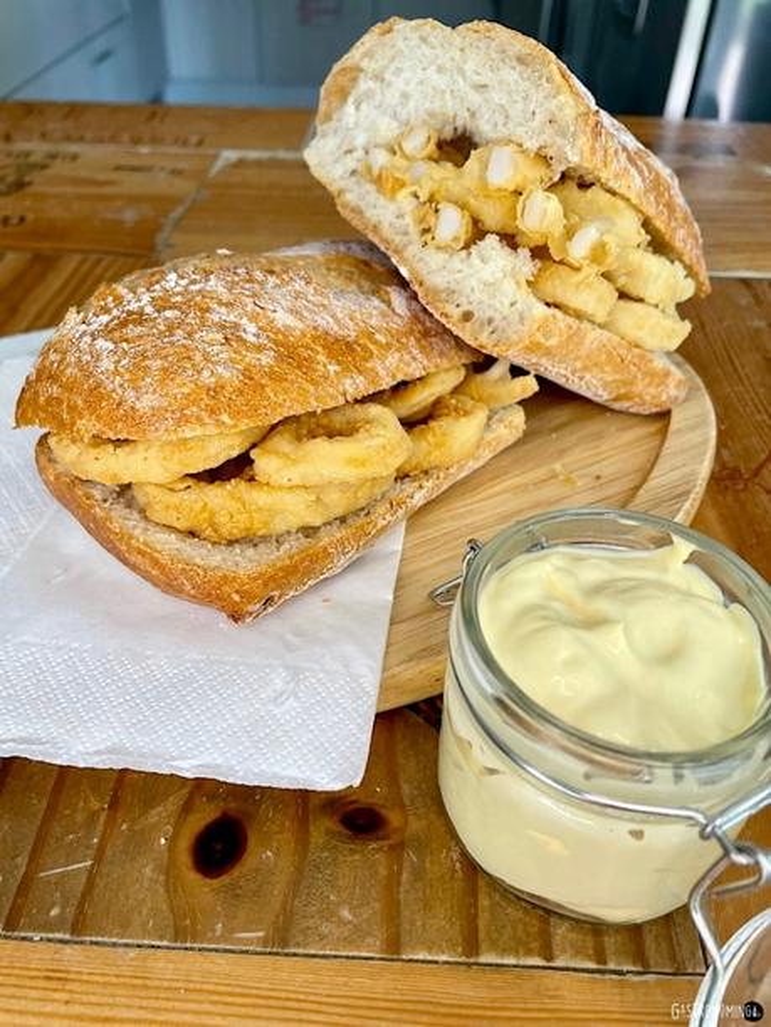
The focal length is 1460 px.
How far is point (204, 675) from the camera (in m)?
0.357
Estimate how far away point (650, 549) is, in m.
0.339
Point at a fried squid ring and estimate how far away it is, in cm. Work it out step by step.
Location: (251, 505)
Edge pixels: (143, 509), (392, 482)
Apparent span = √((392 − 143)² + (509 − 482)²) = 250 px
True span ≈ 6.6 cm
Depth = focal length × true span ÷ apparent span = 1460 × 6.6 ÷ 250 = 38.5 cm
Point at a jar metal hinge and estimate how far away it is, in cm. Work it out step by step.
Location: (457, 581)
Edge pixels: (437, 604), (479, 541)
Apparent span = √((479 − 437)² + (604 − 541)²) = 76 px
True span ≈ 1.9 cm
Depth = focal length × true span ÷ apparent span = 1460 × 1.9 ÷ 76 = 36.5 cm
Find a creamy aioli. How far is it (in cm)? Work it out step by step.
Location: (627, 643)
Edge pixels: (482, 589), (761, 697)
Apparent span = √((761 − 482)² + (697 − 589)²) = 299 px
True span ≈ 6.3 cm
Depth = focal length × true span ÷ apparent span = 1460 × 6.3 ÷ 299 = 30.8 cm
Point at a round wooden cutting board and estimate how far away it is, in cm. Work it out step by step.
Location: (533, 485)
Edge pixels: (378, 700), (704, 388)
Apparent span = √((704 − 378)² + (700 − 388)²) = 451 px
True span ≈ 13.5 cm
Depth = focal length × true span ÷ apparent span = 1460 × 13.5 ÷ 451 = 43.7 cm
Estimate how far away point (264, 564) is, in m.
0.379
